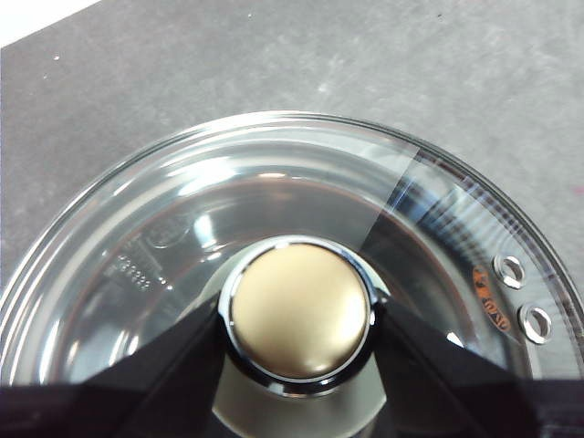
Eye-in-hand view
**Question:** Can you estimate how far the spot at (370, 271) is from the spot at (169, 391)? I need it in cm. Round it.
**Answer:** They're about 6 cm apart.

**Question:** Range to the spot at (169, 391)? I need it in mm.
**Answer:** Roughly 83 mm.

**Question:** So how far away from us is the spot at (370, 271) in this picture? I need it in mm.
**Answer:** Depth: 120 mm.

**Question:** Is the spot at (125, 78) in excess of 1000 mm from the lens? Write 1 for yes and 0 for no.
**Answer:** 0

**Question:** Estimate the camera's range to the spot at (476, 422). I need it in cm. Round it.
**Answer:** Maybe 7 cm.

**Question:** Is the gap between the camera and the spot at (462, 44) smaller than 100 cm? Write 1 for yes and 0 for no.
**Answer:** 1

